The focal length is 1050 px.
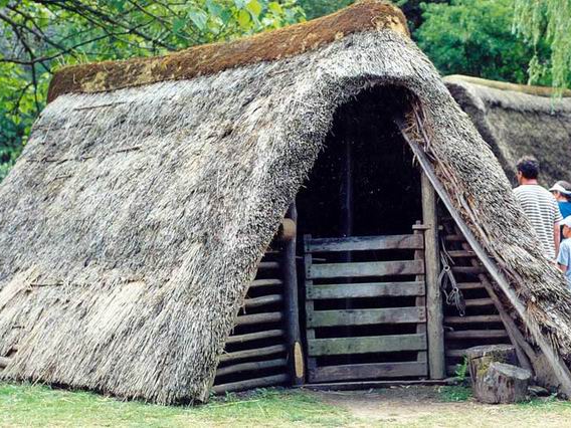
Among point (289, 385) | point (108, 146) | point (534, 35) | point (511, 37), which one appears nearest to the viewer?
point (289, 385)

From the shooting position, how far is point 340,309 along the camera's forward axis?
1063 centimetres

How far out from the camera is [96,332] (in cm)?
950

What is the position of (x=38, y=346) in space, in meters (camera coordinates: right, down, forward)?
(-2.38, 1.28, 10.16)

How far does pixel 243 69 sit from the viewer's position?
1102cm

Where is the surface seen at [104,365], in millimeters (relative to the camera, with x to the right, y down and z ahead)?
(-1581, 1318, 9170)

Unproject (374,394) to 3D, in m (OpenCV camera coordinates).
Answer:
(0.81, 1.64, 9.60)

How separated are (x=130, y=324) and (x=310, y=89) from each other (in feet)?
8.57

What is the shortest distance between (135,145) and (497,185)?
4100 millimetres

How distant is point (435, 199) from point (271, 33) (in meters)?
2.62

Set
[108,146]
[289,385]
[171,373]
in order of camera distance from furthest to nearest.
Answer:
[108,146] > [289,385] > [171,373]

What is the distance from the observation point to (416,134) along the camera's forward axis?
974cm

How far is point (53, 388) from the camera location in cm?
972

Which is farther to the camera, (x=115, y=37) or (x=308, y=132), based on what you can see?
(x=115, y=37)

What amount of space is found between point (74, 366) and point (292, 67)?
11.4ft

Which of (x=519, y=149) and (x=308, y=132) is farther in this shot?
(x=519, y=149)

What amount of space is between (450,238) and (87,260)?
11.8ft

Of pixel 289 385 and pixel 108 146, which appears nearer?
pixel 289 385

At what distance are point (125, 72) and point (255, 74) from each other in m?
3.20

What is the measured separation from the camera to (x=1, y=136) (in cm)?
2558

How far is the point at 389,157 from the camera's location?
38.2 feet

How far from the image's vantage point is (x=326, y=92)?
9434 mm

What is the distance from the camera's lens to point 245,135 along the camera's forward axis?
32.0ft
